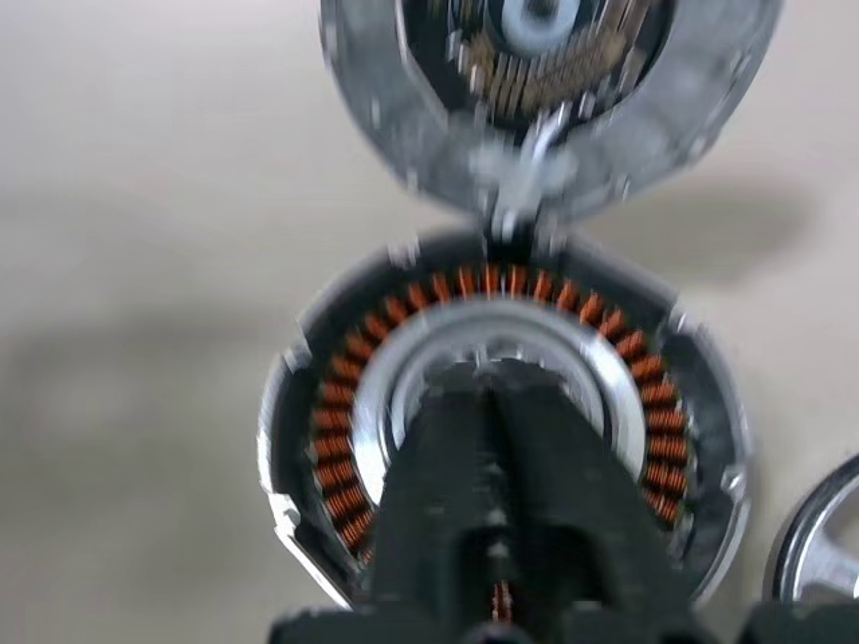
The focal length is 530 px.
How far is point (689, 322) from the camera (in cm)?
10.6
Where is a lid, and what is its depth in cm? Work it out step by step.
Position in the image: (508, 108)
Edge pixels: (352, 112), (730, 112)
Span in pixels = 730 - 352 = 378 px
Actual span: about 7.8 cm
Distance = focal length * actual span / span in pixels = 530 * 7.8 / 378 = 10.9 cm
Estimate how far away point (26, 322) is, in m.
0.16
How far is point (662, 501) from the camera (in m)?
0.10
